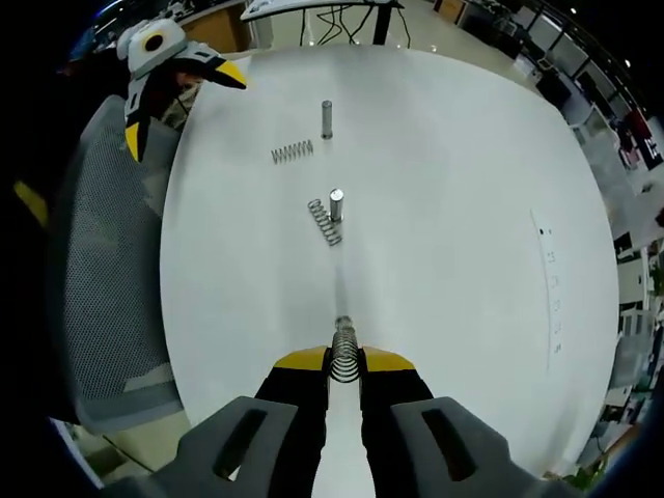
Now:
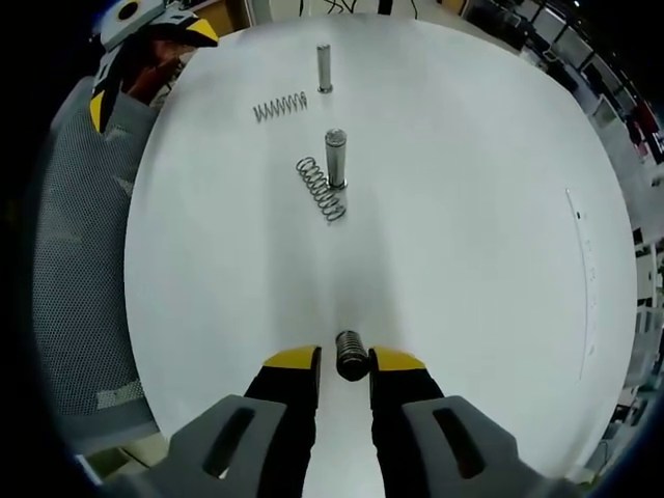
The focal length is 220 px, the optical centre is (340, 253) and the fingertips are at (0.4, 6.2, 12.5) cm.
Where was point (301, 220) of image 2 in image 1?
[307, 246]
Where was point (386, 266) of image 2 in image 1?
[370, 279]
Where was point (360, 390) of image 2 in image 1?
[351, 391]
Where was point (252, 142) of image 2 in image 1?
[267, 178]
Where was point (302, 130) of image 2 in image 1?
[309, 173]
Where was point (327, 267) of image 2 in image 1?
[329, 279]
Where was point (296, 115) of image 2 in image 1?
[304, 159]
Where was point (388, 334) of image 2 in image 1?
[373, 337]
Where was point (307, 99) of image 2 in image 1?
[313, 146]
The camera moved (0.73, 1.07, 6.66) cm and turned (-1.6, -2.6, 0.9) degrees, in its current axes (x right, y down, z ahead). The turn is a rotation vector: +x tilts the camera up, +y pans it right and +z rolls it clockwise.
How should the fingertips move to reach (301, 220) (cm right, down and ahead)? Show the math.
Match in image 1: (307, 246)
Lens distortion: too large to triangulate
Depth by eye ≈ 15.9 cm
Right of the camera = (x − centre x) × depth ÷ focal length = (301 − 340) × 15.9 ÷ 220 = -2.8 cm
Down from the camera = (y − centre y) × depth ÷ focal length = (220 − 253) × 15.9 ÷ 220 = -2.4 cm
Offset = (right, down, depth) − fingertips = (-2.8, -2.4, 15.9) − (0.4, 6.2, 12.5) = (-3.2, -8.6, 3.4) cm
Would the fingertips close on that exact spot? no
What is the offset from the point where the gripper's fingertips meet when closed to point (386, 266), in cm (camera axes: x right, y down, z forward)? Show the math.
Match in image 1: (370, 279)
Lens distortion: small
Corrected for the turn = (370, 279) rotated by (1.6, 2.6, -0.9) degrees = (380, 272)
Parallax in x = 380 − 386 = -6 px, too small to triangulate
Depth by eye ≈ 15.4 cm
Right of the camera = (x − centre x) × depth ÷ focal length = (386 − 340) × 15.4 ÷ 220 = 3.2 cm
Down from the camera = (y − centre y) × depth ÷ focal length = (266 − 253) × 15.4 ÷ 220 = 0.9 cm
Offset = (right, down, depth) − fingertips = (3.2, 0.9, 15.4) − (0.4, 6.2, 12.5) = (2.8, -5.3, 2.9) cm
Would the fingertips close on that exact spot? no
